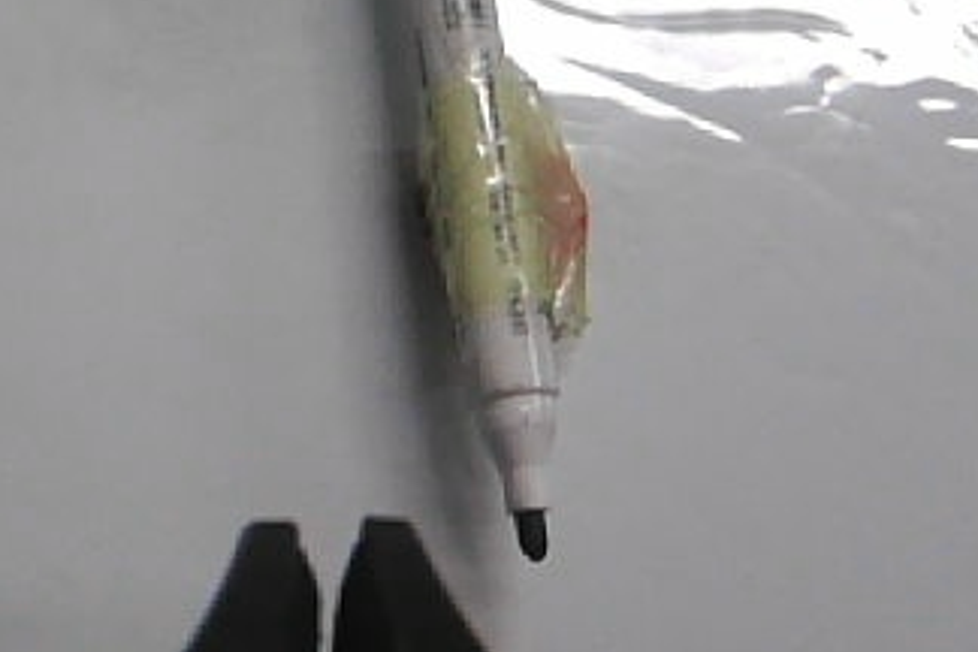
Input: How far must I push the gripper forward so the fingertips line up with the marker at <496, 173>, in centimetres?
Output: I'd say 14.2cm.
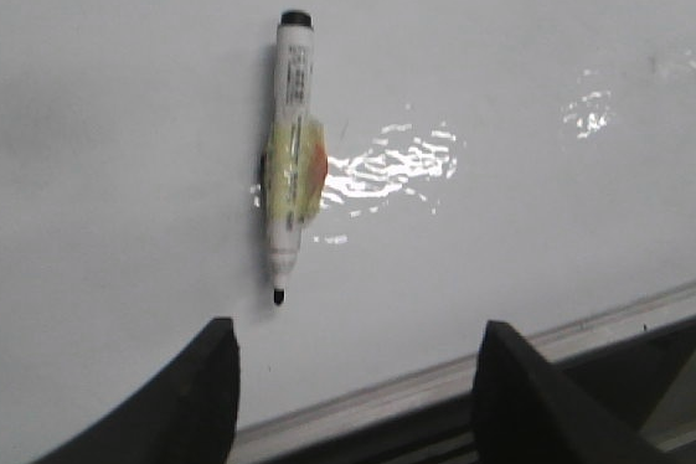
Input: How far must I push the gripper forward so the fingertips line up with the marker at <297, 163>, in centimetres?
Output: I'd say 15.1cm.
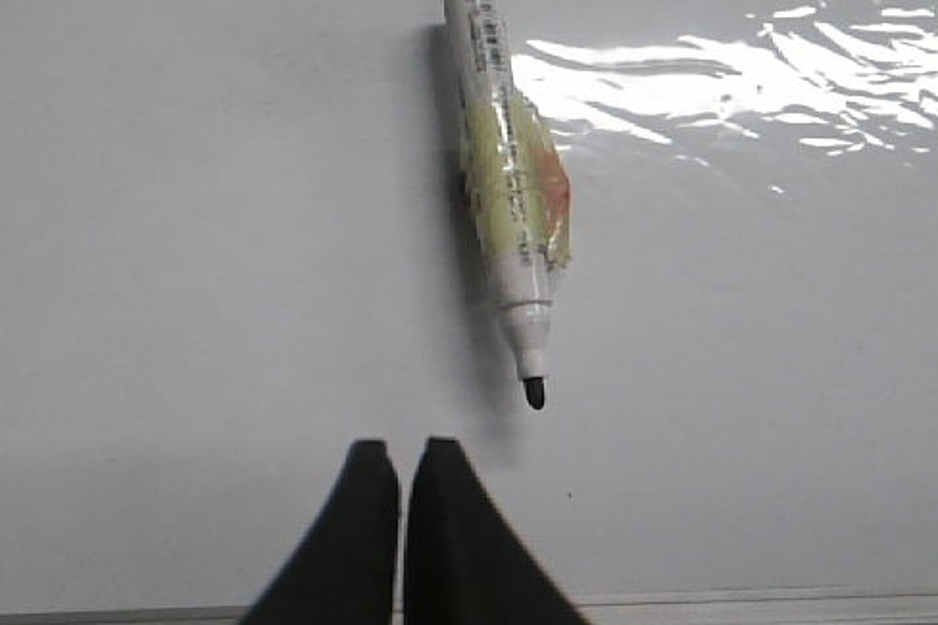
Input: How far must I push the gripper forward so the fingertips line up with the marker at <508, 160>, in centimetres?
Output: I'd say 14.3cm.
